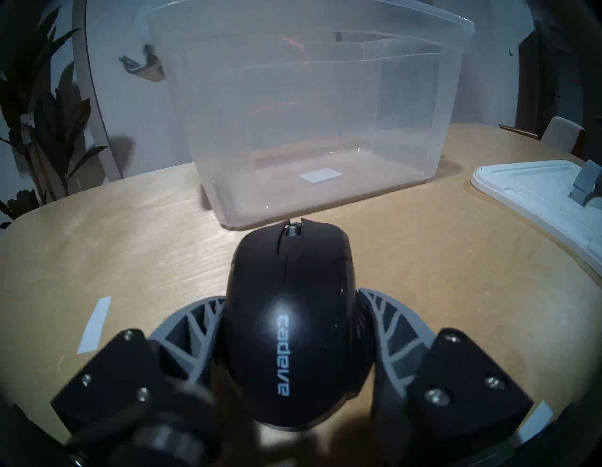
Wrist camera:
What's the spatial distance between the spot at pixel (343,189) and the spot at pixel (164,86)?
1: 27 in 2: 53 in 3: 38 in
2
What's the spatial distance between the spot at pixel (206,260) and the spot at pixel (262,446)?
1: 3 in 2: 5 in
2
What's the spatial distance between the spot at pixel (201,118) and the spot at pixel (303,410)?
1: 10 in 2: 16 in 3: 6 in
3
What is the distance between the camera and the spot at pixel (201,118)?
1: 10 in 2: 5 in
2
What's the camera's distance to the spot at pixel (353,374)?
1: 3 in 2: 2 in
1
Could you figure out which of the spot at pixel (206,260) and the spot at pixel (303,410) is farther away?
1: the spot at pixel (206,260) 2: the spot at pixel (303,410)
1
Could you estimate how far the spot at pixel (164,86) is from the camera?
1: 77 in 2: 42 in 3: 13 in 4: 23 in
2
